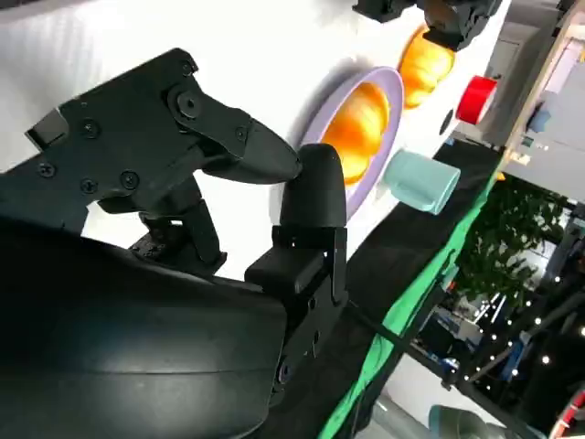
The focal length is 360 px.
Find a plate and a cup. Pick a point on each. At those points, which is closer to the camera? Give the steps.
Plate: at (387, 78), depth ≈ 35.3 cm
Cup: at (419, 180), depth ≈ 53.1 cm
Comparison: 35.3 < 53.1
Answer: plate
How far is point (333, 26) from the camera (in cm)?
27.4
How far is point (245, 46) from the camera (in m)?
0.214
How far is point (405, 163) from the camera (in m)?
0.547
